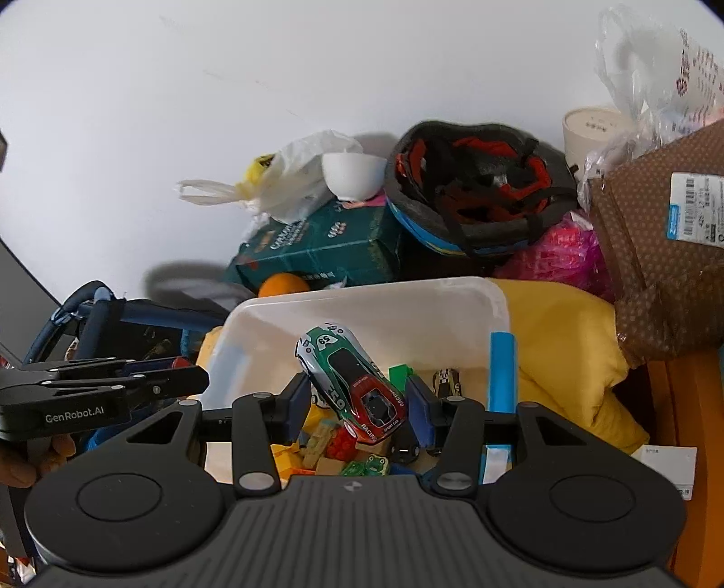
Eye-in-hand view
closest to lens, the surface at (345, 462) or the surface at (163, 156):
surface at (345, 462)
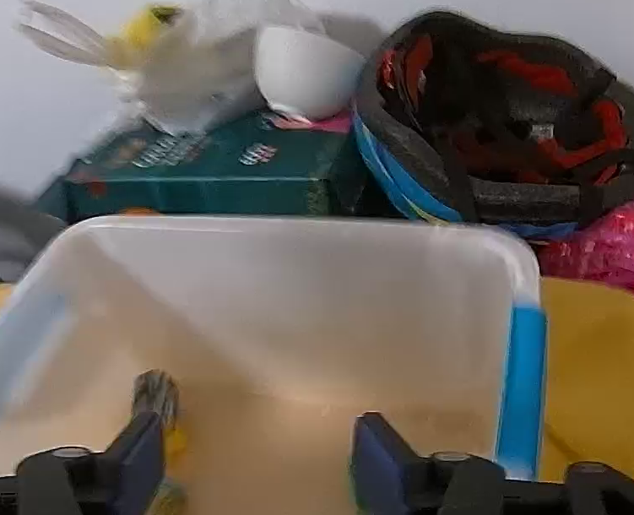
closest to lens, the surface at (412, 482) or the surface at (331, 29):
surface at (412, 482)
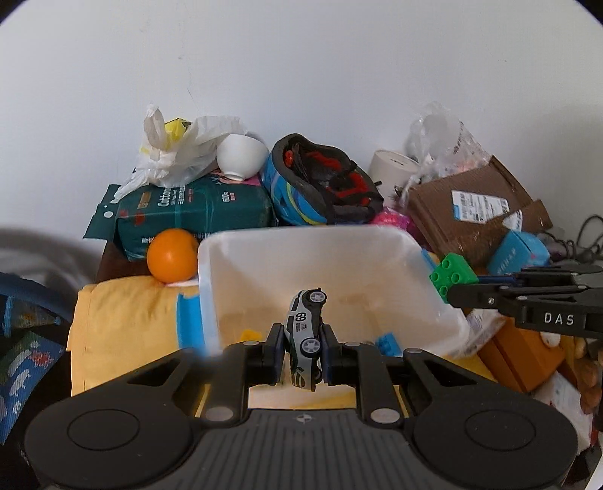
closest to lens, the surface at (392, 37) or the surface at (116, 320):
surface at (116, 320)
